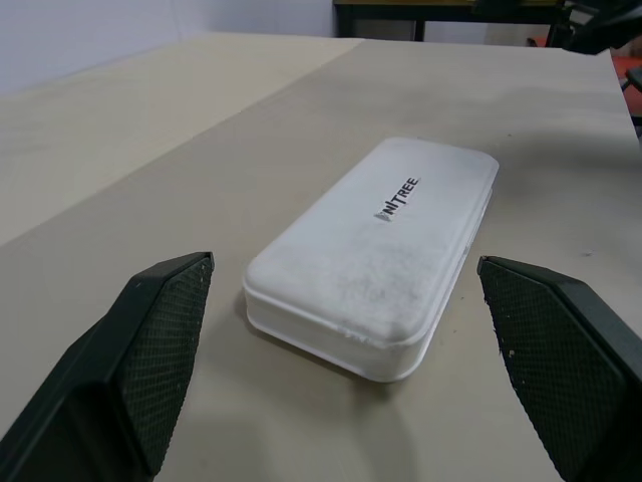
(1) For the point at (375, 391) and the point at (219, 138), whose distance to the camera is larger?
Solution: The more distant is the point at (219, 138).
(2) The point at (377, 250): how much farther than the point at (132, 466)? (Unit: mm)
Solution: It's 113 millimetres deeper.
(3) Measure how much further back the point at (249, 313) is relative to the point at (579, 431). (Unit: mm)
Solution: Looks like 113 millimetres.
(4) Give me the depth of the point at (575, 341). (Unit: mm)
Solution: I'd say 66 millimetres.
